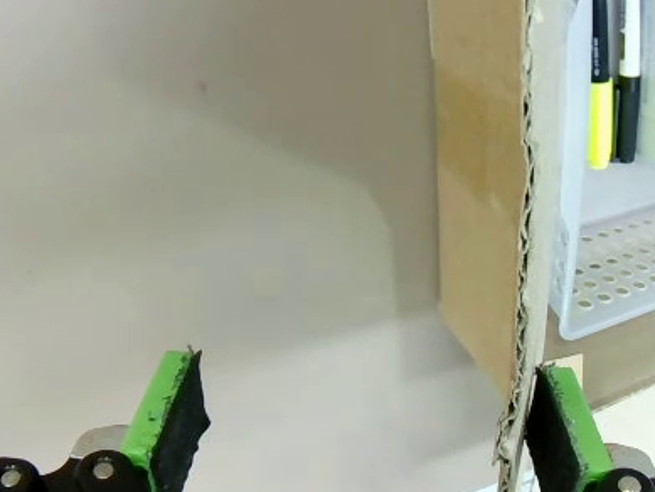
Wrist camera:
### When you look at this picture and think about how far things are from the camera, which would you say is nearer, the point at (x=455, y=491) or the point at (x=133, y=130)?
point at (x=133, y=130)

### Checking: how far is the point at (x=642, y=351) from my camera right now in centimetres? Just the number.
28.0

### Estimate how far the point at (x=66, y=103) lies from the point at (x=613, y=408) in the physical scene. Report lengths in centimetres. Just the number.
28.4

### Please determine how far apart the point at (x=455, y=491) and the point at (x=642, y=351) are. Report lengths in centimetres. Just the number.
20.8

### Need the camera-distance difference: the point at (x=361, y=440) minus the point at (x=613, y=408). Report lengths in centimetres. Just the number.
11.3

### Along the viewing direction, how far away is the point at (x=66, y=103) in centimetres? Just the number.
24.0

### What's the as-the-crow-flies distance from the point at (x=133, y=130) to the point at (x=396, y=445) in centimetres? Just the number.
25.8

